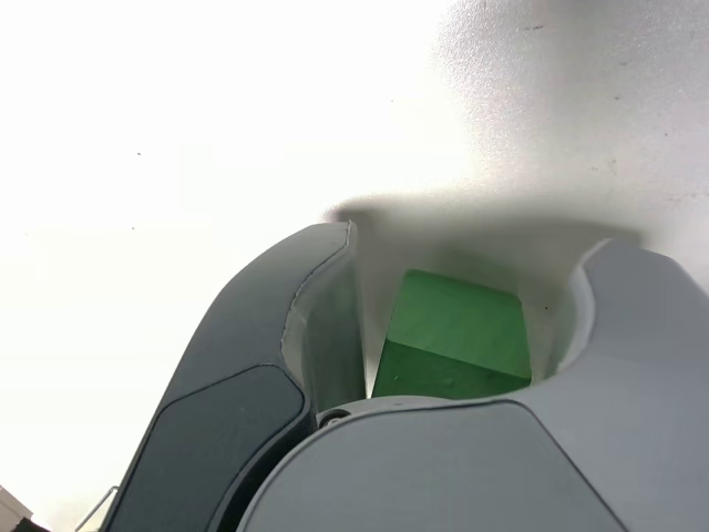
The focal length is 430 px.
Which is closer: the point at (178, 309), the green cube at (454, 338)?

the green cube at (454, 338)

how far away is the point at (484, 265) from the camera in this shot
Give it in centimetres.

14.3cm

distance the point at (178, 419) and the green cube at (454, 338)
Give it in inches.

3.1in

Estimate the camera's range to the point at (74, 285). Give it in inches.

7.9in

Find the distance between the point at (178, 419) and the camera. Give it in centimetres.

6.8cm

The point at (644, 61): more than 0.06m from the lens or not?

yes

